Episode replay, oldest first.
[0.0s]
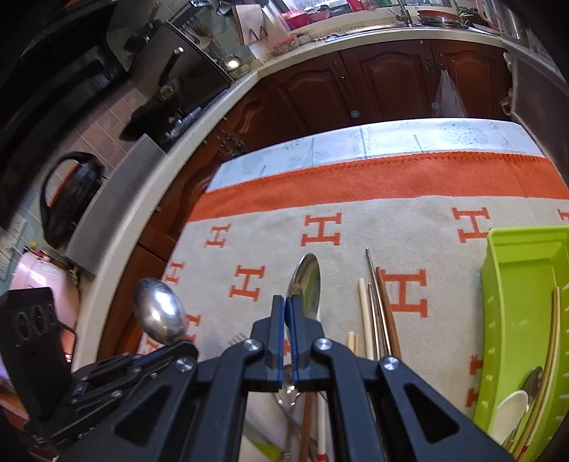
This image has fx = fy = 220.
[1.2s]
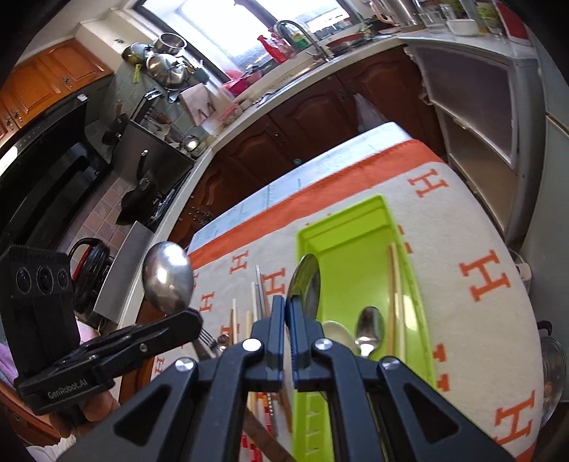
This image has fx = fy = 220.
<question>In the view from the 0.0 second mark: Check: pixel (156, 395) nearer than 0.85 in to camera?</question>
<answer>no</answer>
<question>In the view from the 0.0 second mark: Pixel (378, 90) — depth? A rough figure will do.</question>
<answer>25 in</answer>
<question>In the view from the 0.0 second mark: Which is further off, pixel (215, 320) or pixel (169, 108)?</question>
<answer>pixel (169, 108)</answer>
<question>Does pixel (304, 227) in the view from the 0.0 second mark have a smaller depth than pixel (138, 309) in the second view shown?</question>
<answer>yes</answer>
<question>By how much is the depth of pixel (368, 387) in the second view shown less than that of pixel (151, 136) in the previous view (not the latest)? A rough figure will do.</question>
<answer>21 in</answer>
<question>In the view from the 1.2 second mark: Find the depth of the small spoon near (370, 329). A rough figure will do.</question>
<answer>7 in</answer>
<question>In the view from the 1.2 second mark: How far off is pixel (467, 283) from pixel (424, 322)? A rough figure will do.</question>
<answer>3 in</answer>
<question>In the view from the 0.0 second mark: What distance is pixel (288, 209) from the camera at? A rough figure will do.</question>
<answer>11 in</answer>
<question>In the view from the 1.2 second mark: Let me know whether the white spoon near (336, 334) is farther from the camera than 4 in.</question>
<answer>yes</answer>
